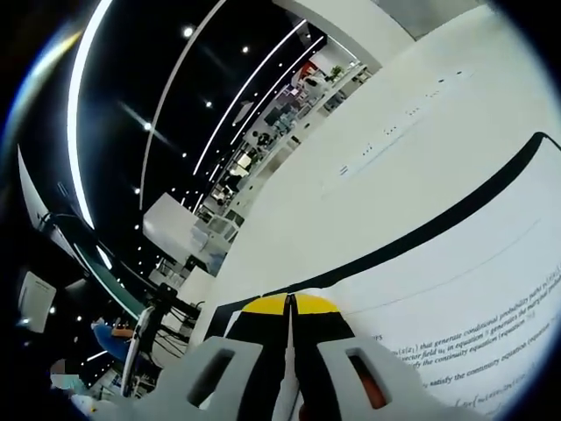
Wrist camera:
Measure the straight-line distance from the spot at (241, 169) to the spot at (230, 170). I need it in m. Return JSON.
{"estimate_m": 0.32}
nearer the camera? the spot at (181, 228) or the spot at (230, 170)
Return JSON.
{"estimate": "spot at (181, 228)"}
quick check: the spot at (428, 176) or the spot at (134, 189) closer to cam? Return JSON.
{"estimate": "spot at (428, 176)"}
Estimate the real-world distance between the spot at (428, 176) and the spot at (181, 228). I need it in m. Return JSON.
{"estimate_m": 4.60}
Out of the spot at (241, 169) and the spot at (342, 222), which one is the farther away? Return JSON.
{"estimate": "spot at (241, 169)"}
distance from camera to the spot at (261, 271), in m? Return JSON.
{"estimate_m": 0.26}
